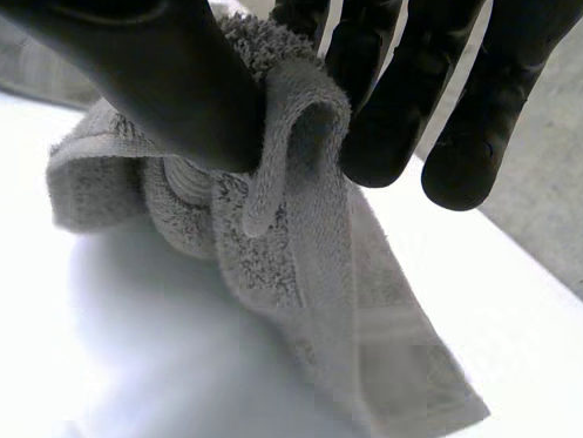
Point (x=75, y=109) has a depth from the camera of 358 millimetres.
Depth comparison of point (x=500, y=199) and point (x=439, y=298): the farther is point (x=500, y=199).
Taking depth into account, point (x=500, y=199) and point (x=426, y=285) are 246 millimetres apart.
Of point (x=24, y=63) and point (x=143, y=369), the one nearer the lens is point (x=143, y=369).
